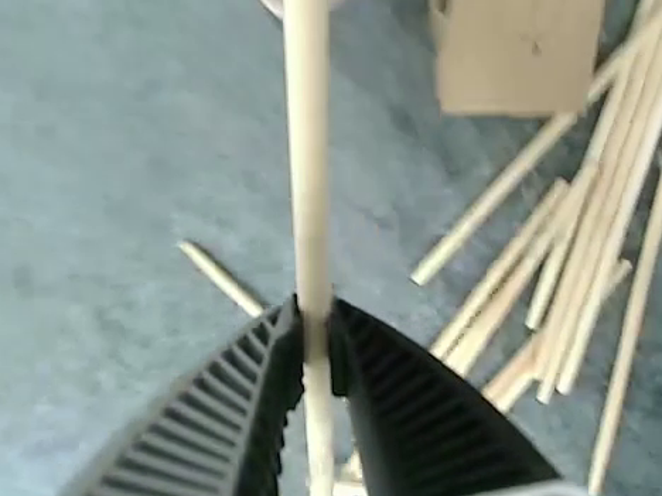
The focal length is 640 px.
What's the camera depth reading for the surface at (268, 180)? roughly 284 mm
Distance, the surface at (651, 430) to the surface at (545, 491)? roughly 218 mm
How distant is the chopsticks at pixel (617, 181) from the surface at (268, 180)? roughly 144 mm
